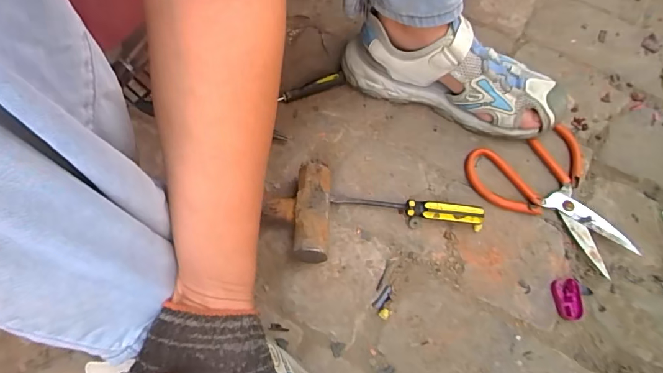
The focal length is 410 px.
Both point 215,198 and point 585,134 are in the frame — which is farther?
point 585,134

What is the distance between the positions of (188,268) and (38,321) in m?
0.089

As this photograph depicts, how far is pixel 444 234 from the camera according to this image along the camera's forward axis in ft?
1.510

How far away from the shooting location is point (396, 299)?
1.410ft

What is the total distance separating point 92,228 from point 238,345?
0.417 feet

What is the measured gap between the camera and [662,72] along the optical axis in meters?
0.563

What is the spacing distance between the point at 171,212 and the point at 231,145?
6.8cm

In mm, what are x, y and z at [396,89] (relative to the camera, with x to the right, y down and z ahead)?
(79, -117, 503)

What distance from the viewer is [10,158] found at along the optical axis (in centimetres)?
15.5

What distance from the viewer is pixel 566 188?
18.39 inches

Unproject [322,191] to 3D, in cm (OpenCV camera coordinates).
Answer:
(-1.0, 0.5, 44.0)

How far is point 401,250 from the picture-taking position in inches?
17.84

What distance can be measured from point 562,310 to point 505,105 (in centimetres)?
22.4

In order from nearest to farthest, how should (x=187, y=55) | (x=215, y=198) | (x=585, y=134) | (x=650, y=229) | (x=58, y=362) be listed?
1. (x=187, y=55)
2. (x=215, y=198)
3. (x=58, y=362)
4. (x=650, y=229)
5. (x=585, y=134)

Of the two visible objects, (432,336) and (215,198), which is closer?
(215,198)

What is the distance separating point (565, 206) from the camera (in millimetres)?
455

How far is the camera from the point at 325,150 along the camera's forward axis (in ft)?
1.658

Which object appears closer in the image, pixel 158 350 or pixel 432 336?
pixel 158 350

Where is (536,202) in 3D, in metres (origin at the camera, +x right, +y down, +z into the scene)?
(0.226, 0.018, 0.458)

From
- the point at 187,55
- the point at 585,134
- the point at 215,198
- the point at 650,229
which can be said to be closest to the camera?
the point at 187,55

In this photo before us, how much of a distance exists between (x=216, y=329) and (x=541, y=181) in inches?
15.28

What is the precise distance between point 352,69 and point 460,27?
0.434ft

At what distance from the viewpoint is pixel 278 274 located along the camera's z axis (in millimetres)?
435
